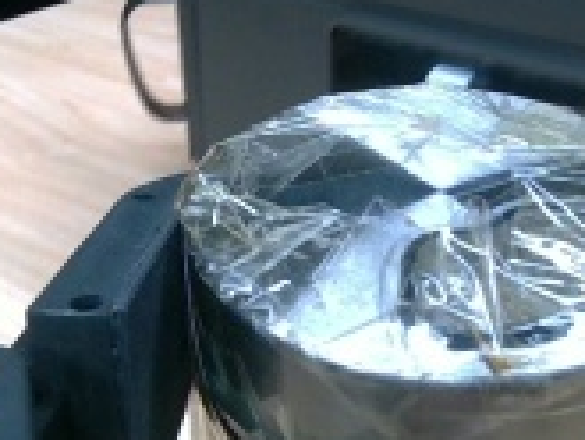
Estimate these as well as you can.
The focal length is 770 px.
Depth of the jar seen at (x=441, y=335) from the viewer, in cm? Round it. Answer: 7 centimeters.
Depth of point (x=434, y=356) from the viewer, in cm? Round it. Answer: 7 centimeters.
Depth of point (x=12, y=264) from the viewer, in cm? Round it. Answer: 33 centimeters.
